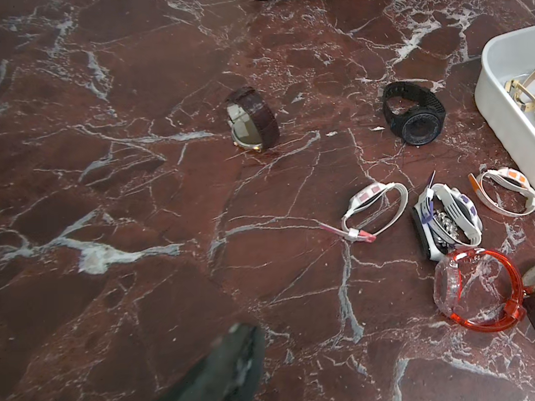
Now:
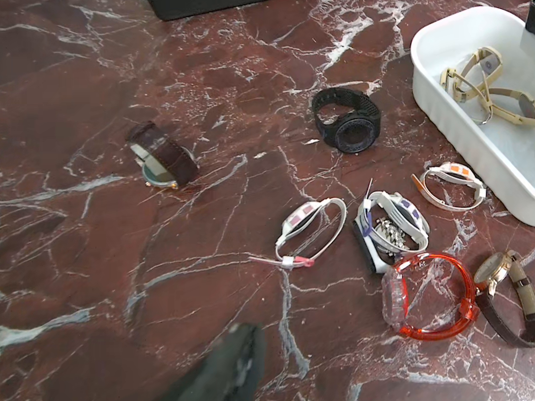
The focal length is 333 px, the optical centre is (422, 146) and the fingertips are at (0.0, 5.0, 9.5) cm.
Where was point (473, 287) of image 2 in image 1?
[521, 289]
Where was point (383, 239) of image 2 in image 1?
[440, 229]
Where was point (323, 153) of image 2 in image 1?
[387, 141]
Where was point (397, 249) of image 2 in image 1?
[452, 240]
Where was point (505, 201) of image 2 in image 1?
out of view
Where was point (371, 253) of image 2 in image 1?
[428, 240]
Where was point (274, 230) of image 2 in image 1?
[340, 203]
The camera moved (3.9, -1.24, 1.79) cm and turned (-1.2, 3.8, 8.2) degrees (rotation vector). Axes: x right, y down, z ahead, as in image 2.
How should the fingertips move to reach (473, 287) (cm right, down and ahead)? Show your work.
Same point in image 1: (521, 289)
Lens distortion: small
Without the rotation = (521, 289) rotated by (1.2, -3.8, -8.2) degrees = (515, 265)
Disparity in x = 515 − 473 = 42 px
Pixels from centre = 515 − 422 = 93 px
Depth = (focal length × move right − pixels from centre × move ahead) ÷ disparity = (333 × 3.9 − 93 × 1.79) ÷ 42 = (1298.7 − 166.47) ÷ 42 = 1132.23 ÷ 42 = 27.0 cm
Right of the camera ≈ 4.1 cm
Down from the camera ≈ 10.7 cm
Offset = (right, down, depth) − fingertips = (4.1, 10.7, 27.0) − (0.0, 5.0, 9.5) = (4.1, 5.7, 17.5) cm
Between the fingers? no
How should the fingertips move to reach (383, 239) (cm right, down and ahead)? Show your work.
Same point in image 1: (440, 229)
Lens distortion: small
Without the rotation = (440, 229) rotated by (1.2, -3.8, -8.2) degrees = (429, 220)
Disparity in x = 429 − 383 = 46 px
Pixels from centre = 429 − 422 = 7 px
Depth = (focal length × move right − pixels from centre × move ahead) ÷ disparity = (333 × 3.9 − 7 × 1.79) ÷ 46 = (1298.7 − 12.53) ÷ 46 = 1286.17 ÷ 46 = 28.0 cm
Right of the camera ≈ -3.3 cm
Down from the camera ≈ 7.3 cm
Offset = (right, down, depth) − fingertips = (-3.3, 7.3, 28.0) − (0.0, 5.0, 9.5) = (-3.3, 2.3, 18.5) cm
Between the fingers? no
